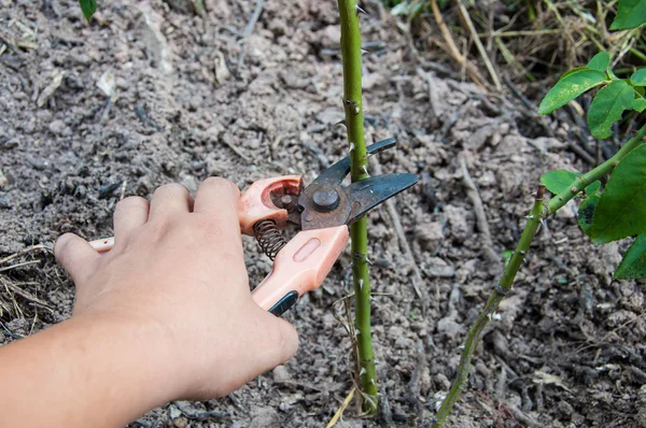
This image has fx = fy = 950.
- 3D distance between the curved metal blade @ 345,163 and the metal coil spring @ 269,238 (centimeters): 6.8
- camera depth of the metal coil spring (centimeters): 55.5
- camera-nearest of the curved metal blade @ 345,163 and point 98,68: curved metal blade @ 345,163
- depth gap point 380,223 vs the pruning shears @ 313,223 (centimeters): 16.9
- point 17,173 z distance from camera (centimeters): 68.9
- distance camera to point 242,173 (centimeters): 72.5
- measured distance the pruning shears @ 313,223 to point 242,173 (centimeters): 18.7
